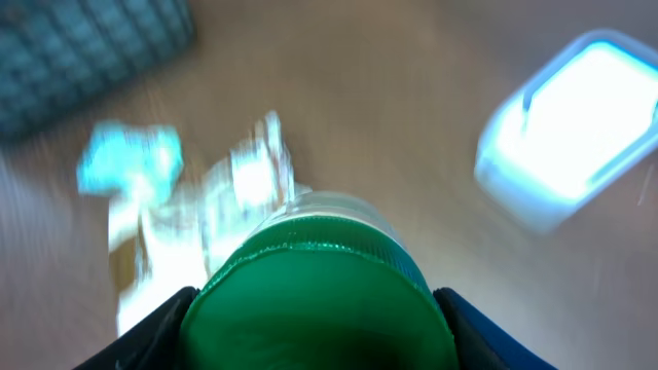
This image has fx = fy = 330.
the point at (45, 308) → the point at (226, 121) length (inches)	11
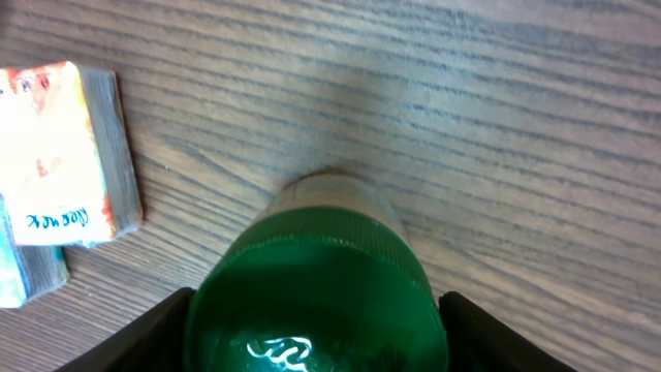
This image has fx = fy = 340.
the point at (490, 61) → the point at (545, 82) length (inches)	1
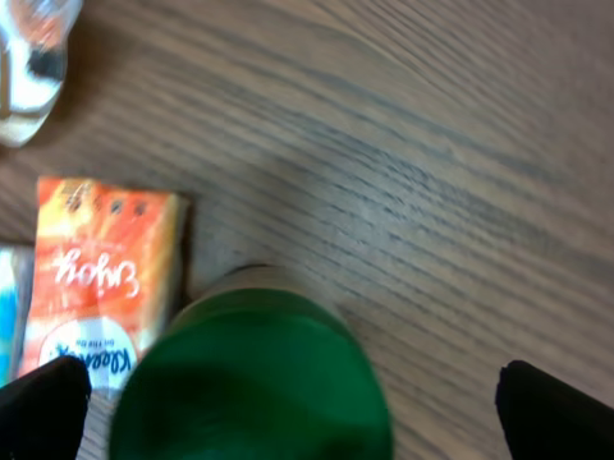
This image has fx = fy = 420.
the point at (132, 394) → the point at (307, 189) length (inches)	4
